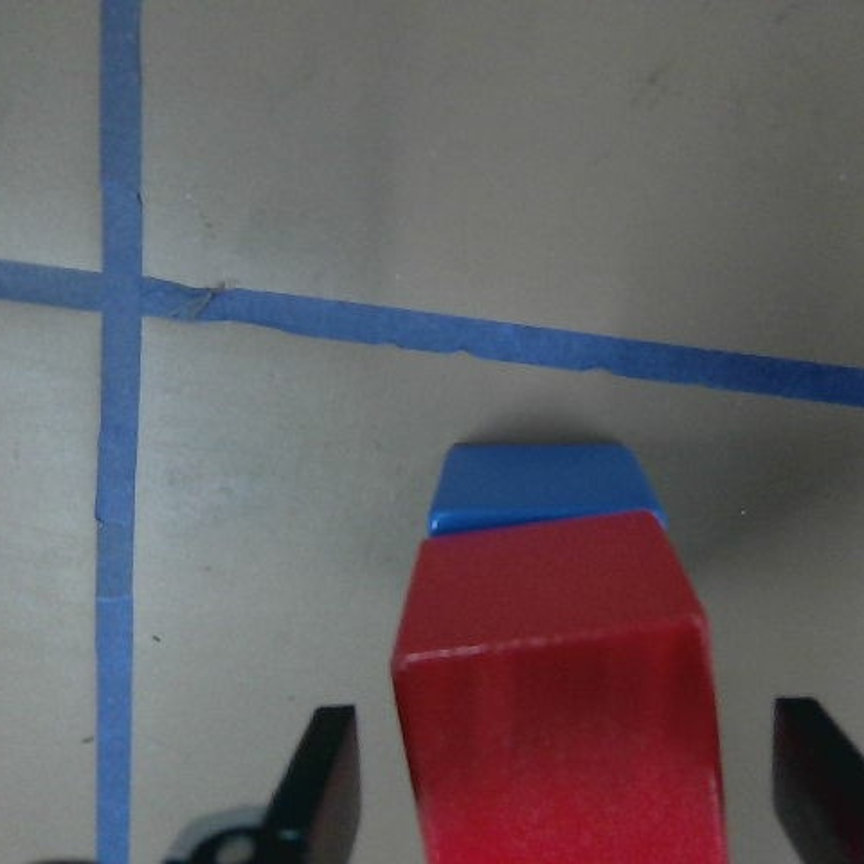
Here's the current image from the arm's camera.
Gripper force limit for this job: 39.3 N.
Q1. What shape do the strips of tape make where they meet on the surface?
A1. A cross

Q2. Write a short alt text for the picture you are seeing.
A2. A robot gripper's view of a red block and a blue block on a taped grey surface.

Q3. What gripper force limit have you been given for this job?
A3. My gripper force limit for this job is 39.3 N.

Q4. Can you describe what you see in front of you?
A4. A red block sits on or in front of a blue block between my dark gripper fingers, over a grey surface marked with crossing strips of blue tape.

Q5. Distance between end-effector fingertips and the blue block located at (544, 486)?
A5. around 5.3 centimetres

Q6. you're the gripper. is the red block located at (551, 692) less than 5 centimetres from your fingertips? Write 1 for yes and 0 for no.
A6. 1

